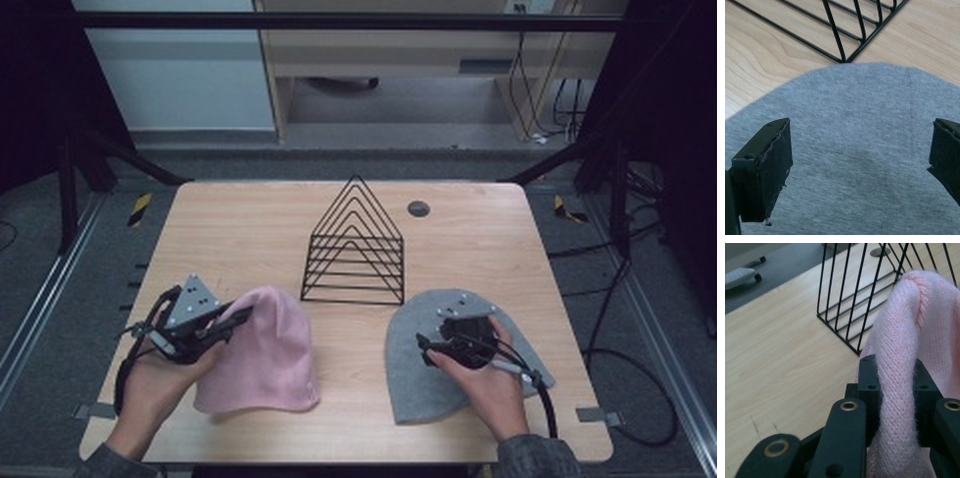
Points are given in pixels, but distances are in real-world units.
The vector from the spot at <829, 373> to the spot at <785, 256> has a length of 2.001 m.
As the crow flies, the spot at <869, 287> to the spot at <735, 274> is 1.629 m.
The distance separating the spot at <912, 409> and the spot at <778, 407> is roughly 0.246 m.
Checking the spot at <825, 376> against the spot at <735, 274>, the one with less depth is the spot at <825, 376>.
As for the spot at <829, 373> and the spot at <869, 287>, the farther away is the spot at <869, 287>.
From where the picture was taken, the spot at <778, 407> is about 0.293 m away.
Along the camera's viewing axis, the spot at <912, 409> is 0.078 m out.
